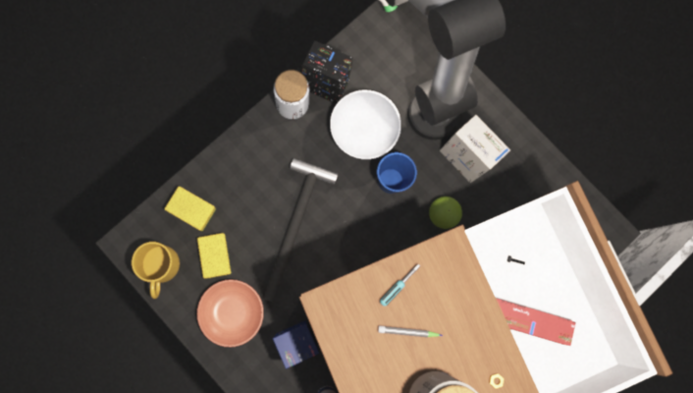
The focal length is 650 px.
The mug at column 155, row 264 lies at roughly 1.48 m from the camera.
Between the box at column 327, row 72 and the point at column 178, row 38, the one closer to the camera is the box at column 327, row 72.
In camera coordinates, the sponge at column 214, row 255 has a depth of 1.46 m.
